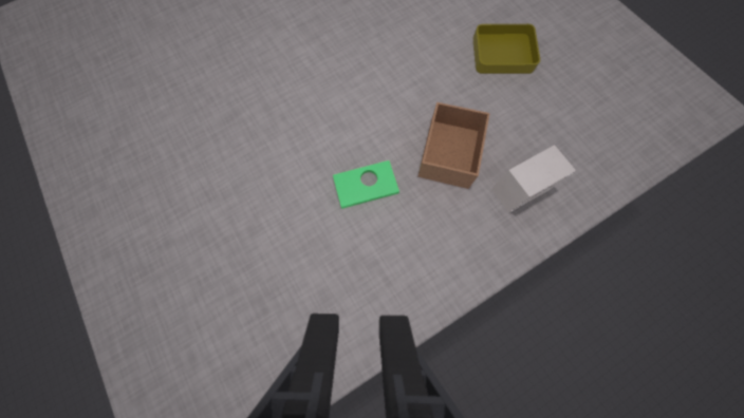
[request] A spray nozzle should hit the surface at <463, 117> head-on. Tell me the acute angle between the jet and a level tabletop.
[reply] 0 degrees
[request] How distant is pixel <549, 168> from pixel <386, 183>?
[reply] 186 millimeters
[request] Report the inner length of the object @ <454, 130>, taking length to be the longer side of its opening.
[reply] 82 millimeters
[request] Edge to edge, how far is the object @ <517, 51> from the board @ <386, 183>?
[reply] 193 millimeters
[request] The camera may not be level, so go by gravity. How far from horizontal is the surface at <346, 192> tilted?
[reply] 0 degrees
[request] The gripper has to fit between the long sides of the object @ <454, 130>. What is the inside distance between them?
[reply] 62 millimeters
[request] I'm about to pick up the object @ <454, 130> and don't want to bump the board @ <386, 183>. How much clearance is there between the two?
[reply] 30 millimeters
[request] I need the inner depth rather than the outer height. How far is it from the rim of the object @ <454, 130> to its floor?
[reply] 42 millimeters
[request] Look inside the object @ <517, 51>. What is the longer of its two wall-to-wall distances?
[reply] 79 millimeters
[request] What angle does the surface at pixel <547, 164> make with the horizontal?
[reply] 0 degrees
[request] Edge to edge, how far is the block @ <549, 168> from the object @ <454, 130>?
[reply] 28 millimeters
